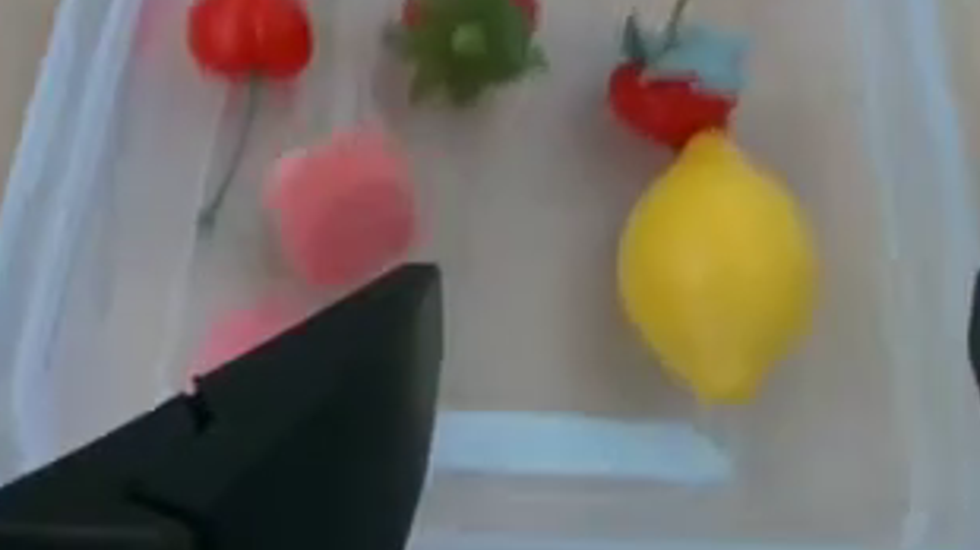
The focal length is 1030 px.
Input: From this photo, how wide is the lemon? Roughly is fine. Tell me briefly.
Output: A grasp on the lemon requires a jaw opening of about 4 cm.
